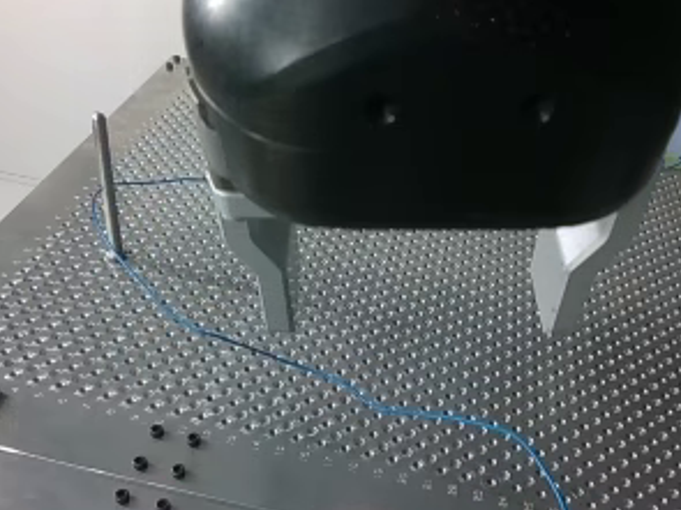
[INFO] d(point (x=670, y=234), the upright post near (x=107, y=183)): 0.662m
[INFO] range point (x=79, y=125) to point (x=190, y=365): 1.346m
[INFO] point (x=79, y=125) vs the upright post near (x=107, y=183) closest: The upright post near (x=107, y=183)
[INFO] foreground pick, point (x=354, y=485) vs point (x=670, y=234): Point (x=354, y=485)
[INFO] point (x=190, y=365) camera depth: 0.615m
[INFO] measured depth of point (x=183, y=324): 0.655m
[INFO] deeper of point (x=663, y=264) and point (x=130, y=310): Point (x=663, y=264)
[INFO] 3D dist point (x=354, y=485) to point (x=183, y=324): 0.227m
